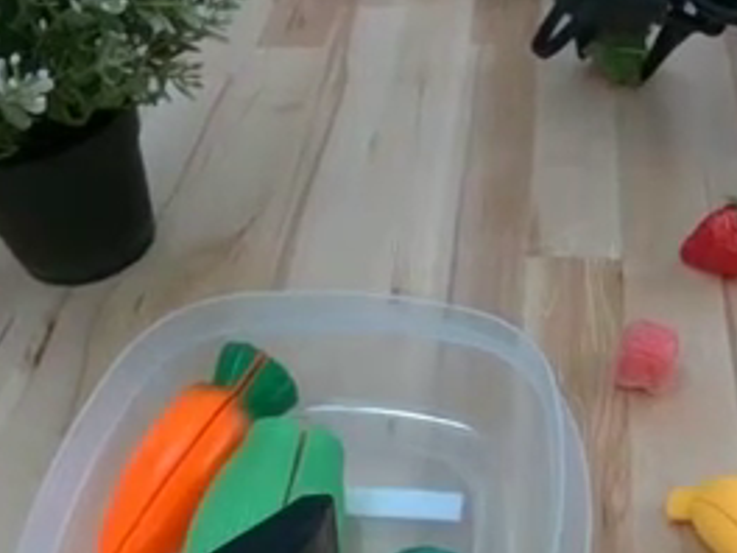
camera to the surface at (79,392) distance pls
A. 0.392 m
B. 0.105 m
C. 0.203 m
A
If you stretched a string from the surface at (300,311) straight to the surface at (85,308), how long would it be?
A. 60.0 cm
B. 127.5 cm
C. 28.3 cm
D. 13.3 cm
D
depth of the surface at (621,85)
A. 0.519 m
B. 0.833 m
A
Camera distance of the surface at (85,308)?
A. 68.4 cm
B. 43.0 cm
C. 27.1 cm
B
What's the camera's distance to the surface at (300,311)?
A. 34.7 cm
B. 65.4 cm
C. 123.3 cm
A
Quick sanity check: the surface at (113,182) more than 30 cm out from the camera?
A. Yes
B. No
A
